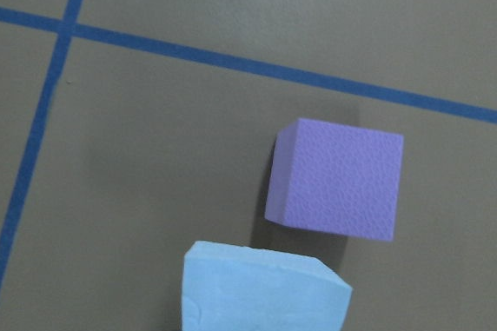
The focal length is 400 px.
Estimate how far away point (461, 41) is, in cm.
30.2
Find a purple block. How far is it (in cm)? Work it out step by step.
Position in the image: (335, 172)
Opposite edges: (328, 231), (343, 125)
Size in pixels = sqrt((343 - 328)^2 + (231 - 125)^2) = 107 px
Physical size: about 5.9 cm
Depth = focal length * physical size / size in pixels = 400 * 5.9 / 107 = 22.1 cm
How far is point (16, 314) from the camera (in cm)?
25.9
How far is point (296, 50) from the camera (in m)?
0.293
